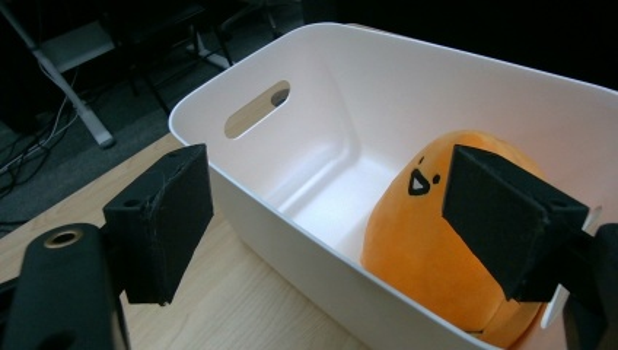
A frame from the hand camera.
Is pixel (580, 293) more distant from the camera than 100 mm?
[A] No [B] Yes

[A] No

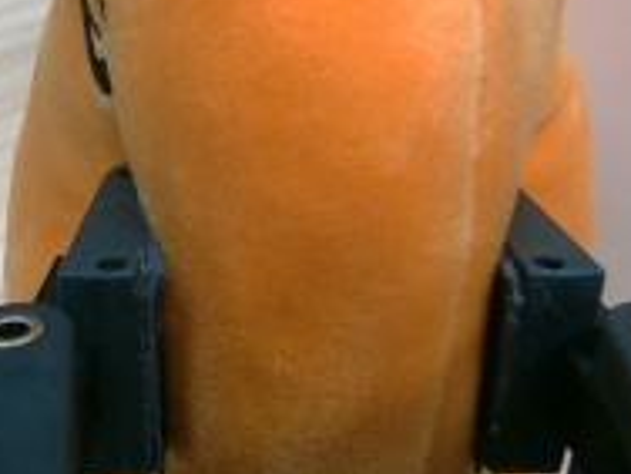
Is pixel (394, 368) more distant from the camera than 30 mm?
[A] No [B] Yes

[B] Yes

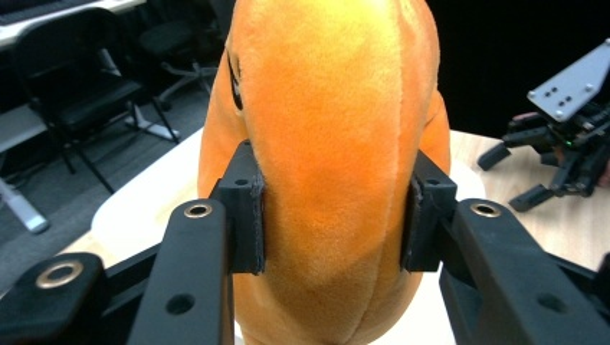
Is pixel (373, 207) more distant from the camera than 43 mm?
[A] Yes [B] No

[A] Yes

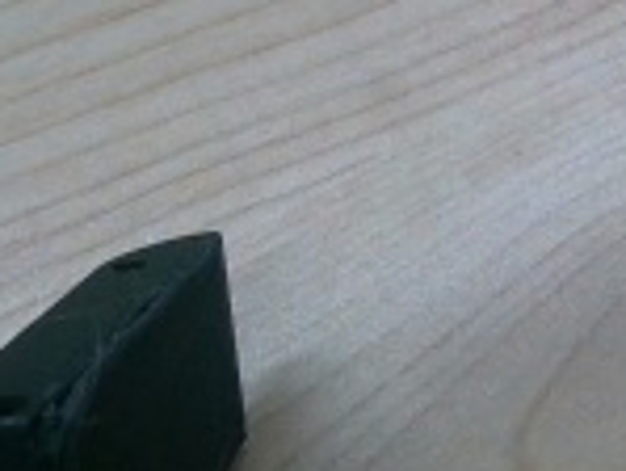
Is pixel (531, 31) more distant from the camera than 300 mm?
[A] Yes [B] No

[B] No

